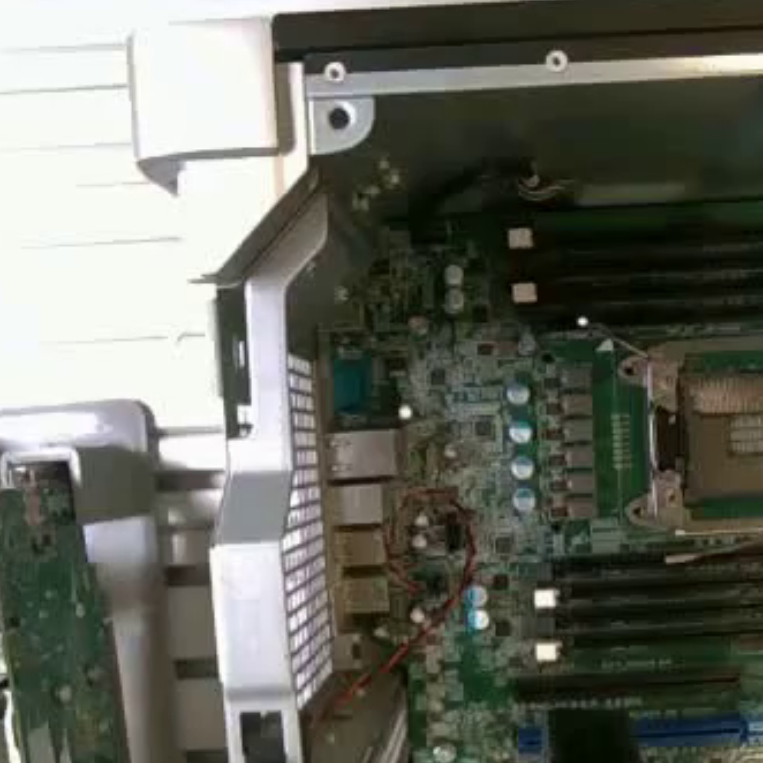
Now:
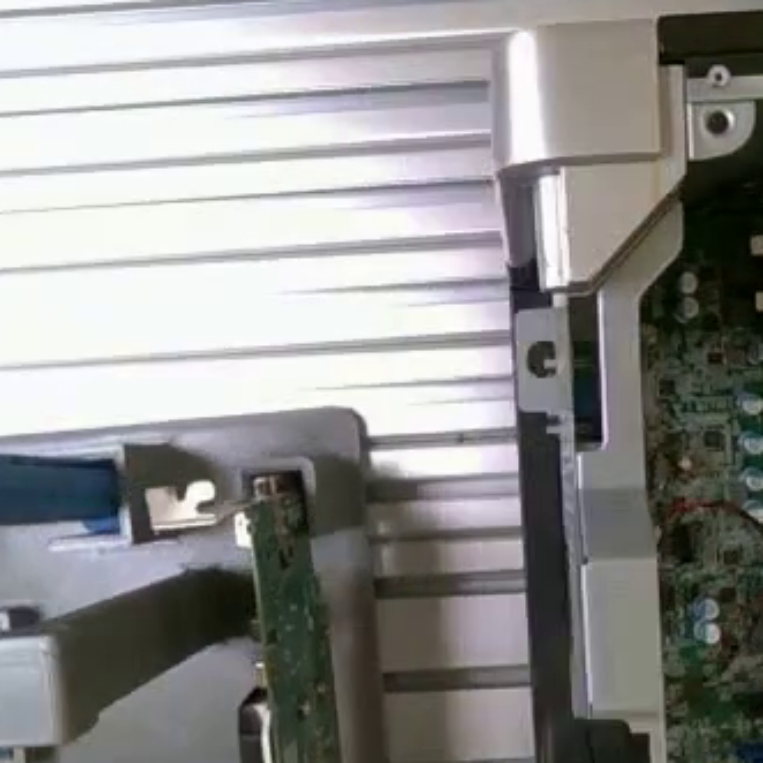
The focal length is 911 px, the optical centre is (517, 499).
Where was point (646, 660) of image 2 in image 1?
[274, 642]
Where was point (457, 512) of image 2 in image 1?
hidden
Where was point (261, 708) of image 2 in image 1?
[8, 694]
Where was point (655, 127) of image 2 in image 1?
[270, 123]
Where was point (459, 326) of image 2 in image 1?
hidden
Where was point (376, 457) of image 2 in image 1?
[166, 448]
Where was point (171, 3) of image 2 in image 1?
out of view
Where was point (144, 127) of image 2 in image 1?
out of view
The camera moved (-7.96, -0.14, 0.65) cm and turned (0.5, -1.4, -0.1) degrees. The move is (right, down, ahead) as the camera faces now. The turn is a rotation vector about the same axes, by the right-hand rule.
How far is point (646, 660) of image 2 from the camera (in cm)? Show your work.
In image 1: (274, 642)
Lens distortion: small
With the camera's turn undone = (274, 642) rotated by (-0.5, 1.4, 0.1) degrees = (297, 649)
Parallax in x = 297 - 646 = -349 px
Pixels from centre = 297 - 517 = -220 px
Depth = (focal length * move right - pixels from centre * move ahead) / parallax = (911 * (-7.96) - (-220) * 0.65) / (-349) = (-7251.56 - (-143)) / (-349) = -7108.56 / (-349) = 20.4 cm
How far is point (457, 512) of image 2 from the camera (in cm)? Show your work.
In image 1: hidden, so can't triangulate
Estimated depth ~ 37.3 cm
